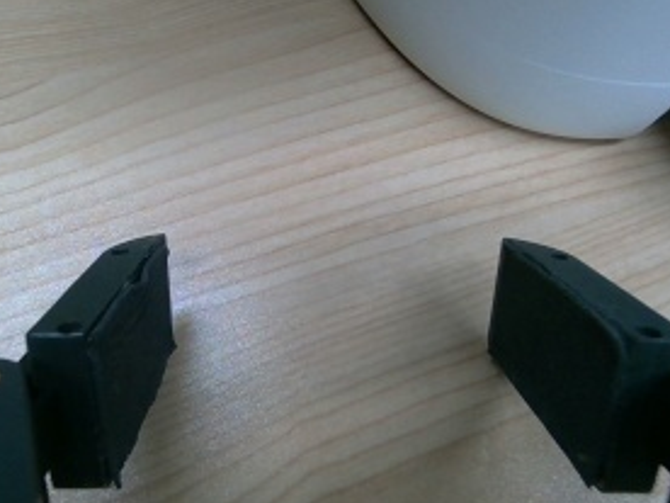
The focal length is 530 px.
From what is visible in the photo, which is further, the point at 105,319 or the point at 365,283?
the point at 365,283

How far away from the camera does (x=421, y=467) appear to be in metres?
0.10

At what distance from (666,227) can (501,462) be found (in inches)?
2.81

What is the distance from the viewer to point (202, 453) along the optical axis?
0.09 meters

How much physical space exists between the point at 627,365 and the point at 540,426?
0.04 m

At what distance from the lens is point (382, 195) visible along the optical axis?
12.7 centimetres

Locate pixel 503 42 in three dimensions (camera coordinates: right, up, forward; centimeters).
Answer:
(3.7, 4.7, 12.1)

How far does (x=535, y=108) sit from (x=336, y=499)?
0.10 m

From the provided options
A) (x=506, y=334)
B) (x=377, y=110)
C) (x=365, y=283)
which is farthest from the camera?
(x=377, y=110)

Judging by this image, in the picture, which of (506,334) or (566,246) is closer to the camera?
(506,334)

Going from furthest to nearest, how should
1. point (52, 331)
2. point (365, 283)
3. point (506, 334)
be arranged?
point (365, 283), point (506, 334), point (52, 331)

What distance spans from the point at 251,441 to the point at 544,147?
102 millimetres

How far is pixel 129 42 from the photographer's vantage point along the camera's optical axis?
146 millimetres

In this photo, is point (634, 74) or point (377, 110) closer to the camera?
point (634, 74)

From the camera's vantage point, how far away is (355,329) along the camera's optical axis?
110 mm

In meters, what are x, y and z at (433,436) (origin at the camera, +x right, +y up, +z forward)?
(0.018, -0.034, 0.101)

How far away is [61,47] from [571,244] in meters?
0.14

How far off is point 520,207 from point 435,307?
1.39 inches

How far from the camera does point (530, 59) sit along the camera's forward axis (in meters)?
0.12

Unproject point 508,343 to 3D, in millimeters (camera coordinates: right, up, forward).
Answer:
(29, -16, 92)

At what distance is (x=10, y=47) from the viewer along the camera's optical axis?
0.462 ft

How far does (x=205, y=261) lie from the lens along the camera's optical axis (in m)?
0.11

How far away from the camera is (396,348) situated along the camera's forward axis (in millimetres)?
109
